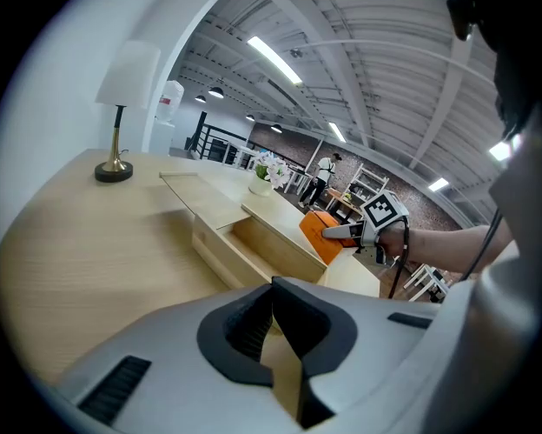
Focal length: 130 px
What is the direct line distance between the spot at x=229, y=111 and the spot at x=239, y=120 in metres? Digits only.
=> 0.56
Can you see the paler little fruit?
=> No.
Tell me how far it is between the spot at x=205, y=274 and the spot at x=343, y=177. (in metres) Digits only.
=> 5.05
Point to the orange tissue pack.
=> x=317, y=237
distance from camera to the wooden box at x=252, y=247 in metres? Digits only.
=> 0.29
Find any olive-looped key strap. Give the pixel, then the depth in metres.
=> Not in this picture.
